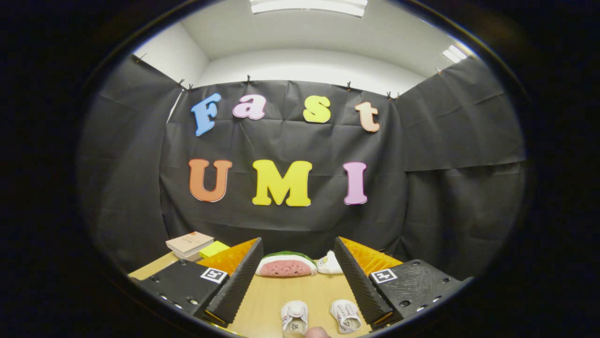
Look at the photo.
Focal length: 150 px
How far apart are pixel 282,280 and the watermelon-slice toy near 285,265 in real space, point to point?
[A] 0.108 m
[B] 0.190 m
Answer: [A] 0.108 m
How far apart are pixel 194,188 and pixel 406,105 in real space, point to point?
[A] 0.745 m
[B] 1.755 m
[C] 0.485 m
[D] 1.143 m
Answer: [B] 1.755 m
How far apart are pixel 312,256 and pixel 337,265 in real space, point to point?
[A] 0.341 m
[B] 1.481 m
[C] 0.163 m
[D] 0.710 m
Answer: [A] 0.341 m
